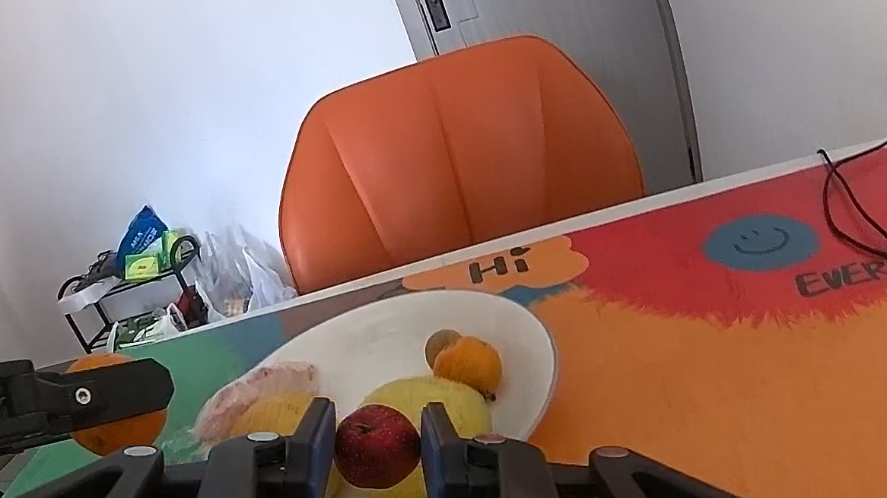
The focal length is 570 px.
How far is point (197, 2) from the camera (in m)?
1.712
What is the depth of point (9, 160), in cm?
202.0
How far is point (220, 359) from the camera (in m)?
0.496
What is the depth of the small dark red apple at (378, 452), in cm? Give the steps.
Real size ≈ 1.9 cm
Edges: (378, 404), (378, 489)
Size in pixels = 489 − 404 = 85 px
Distance = focal length × real size / size in pixels = 570 × 1.9 / 85 = 12.7 cm
